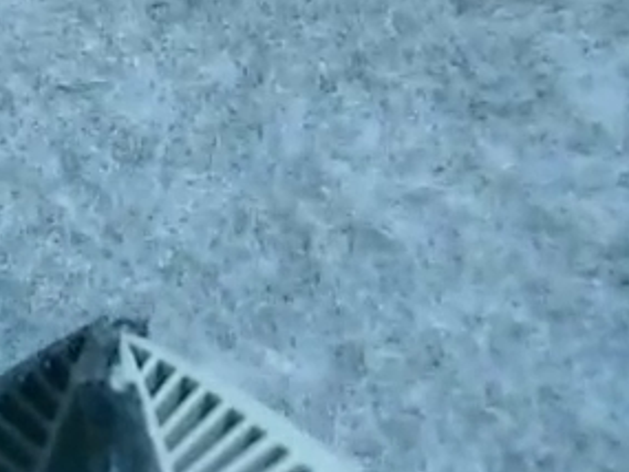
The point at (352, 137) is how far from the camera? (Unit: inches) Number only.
6.5
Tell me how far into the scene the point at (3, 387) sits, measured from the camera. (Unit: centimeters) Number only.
11.2
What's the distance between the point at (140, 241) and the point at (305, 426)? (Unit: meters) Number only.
0.039
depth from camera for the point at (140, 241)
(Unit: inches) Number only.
6.3
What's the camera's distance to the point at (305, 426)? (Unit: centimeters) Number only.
15.4
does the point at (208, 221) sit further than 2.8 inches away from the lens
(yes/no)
yes
